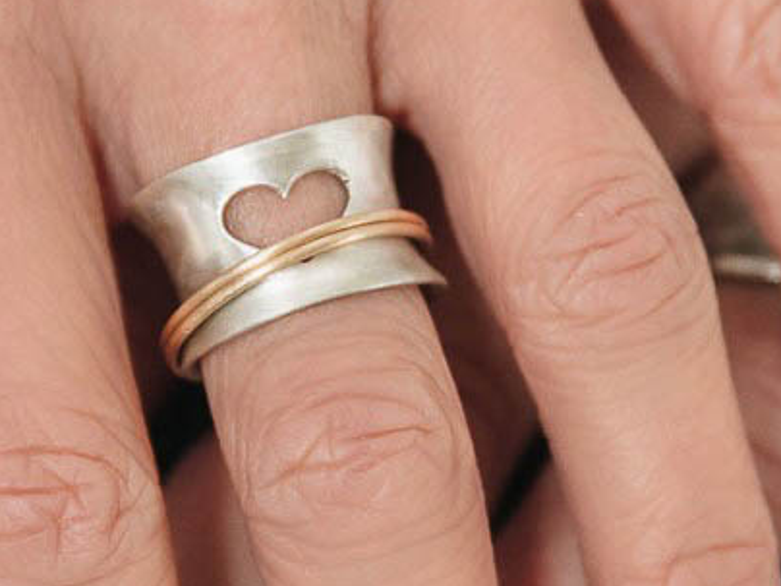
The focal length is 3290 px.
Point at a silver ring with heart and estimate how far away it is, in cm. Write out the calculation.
Location: (279, 231)
Endpoints: (171, 271), (393, 186)
Size in the image = sqrt((393 - 171)^2 + (271 - 186)^2) = 238 px
Real size ≈ 2.0 cm
Distance = focal length * real size / size in the image = 3290 * 2.0 / 238 = 27.6 cm
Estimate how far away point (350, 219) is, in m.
0.269
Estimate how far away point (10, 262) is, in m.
0.268
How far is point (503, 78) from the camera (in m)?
0.277
